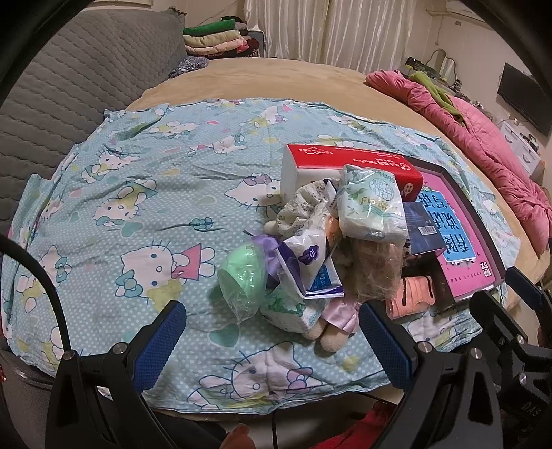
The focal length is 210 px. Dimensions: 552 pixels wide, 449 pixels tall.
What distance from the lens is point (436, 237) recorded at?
195mm

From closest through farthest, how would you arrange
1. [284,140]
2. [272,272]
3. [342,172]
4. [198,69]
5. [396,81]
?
[342,172], [272,272], [284,140], [396,81], [198,69]

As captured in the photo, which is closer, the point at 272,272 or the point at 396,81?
the point at 272,272

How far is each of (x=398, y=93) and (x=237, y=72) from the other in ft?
2.765

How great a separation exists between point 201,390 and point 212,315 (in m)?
0.079

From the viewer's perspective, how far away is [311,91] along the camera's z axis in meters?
0.638

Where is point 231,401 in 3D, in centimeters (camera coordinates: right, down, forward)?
(-4.2, 15.6, 16.1)

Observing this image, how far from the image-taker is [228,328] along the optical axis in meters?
0.182

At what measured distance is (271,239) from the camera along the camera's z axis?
8.53 inches

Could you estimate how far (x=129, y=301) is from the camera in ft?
0.597

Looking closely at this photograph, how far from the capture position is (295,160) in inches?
8.20

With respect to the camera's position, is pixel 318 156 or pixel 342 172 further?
pixel 318 156

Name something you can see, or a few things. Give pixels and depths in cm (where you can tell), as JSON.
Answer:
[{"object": "grey headboard", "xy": [86, 69]}, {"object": "blue cartoon-cat cloth", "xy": [104, 207], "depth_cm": 25.6}, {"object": "blue-and-white pouch", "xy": [311, 263], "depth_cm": 14.7}, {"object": "wrapped pink cloth", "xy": [416, 294], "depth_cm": 19.1}, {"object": "bagged plush toy", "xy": [376, 269], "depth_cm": 16.6}, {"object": "white tissue pack", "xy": [371, 204], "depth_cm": 14.6}]

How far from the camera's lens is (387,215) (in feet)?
0.471

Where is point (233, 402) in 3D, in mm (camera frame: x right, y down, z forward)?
(-40, 158, 161)

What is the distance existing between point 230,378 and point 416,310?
204 mm

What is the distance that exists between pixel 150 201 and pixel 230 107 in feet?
1.206

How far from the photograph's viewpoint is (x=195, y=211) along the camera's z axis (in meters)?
0.258
